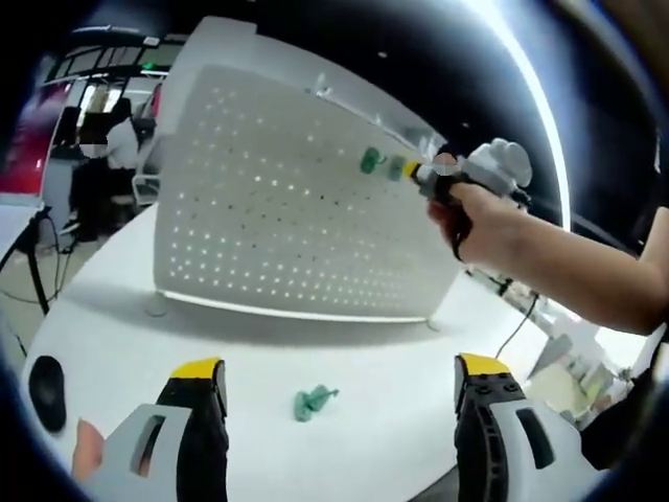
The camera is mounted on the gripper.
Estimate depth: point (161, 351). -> 20.8 cm
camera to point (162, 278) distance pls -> 28.4 cm
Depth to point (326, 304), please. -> 43.8 cm
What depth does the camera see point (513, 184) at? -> 17.7 cm
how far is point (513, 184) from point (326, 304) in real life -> 38.1 cm
